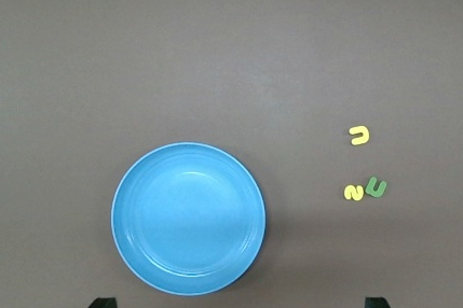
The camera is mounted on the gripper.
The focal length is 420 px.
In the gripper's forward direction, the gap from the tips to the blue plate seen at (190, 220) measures 0.387m.
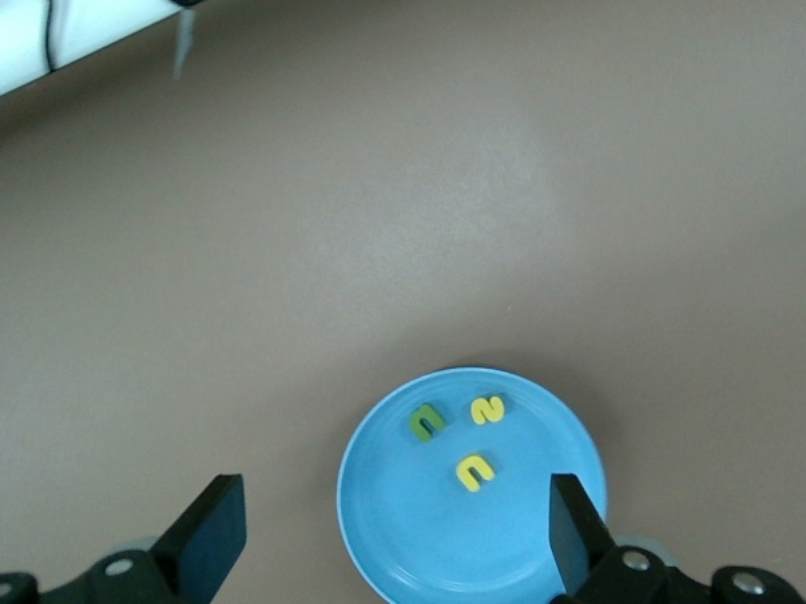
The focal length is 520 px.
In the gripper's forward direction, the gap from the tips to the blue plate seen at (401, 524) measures 0.225m.
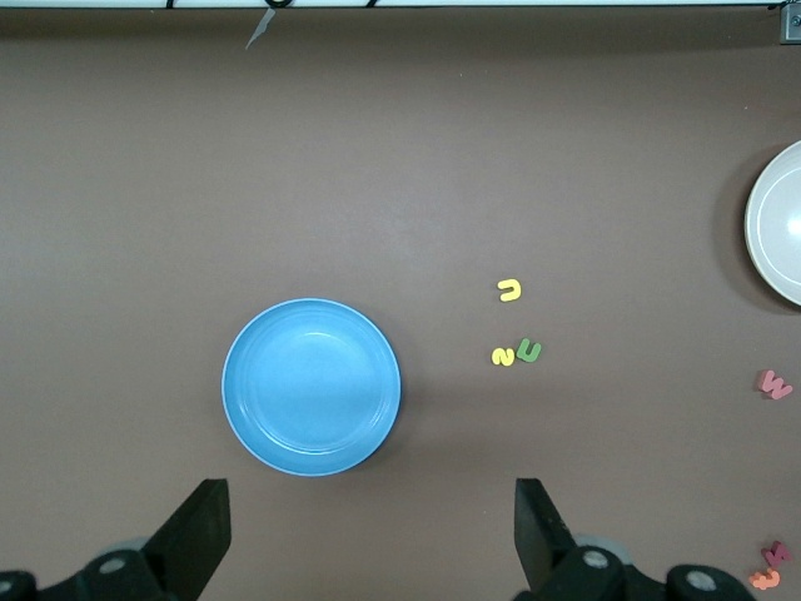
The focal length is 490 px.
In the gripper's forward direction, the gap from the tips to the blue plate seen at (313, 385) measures 0.387m.
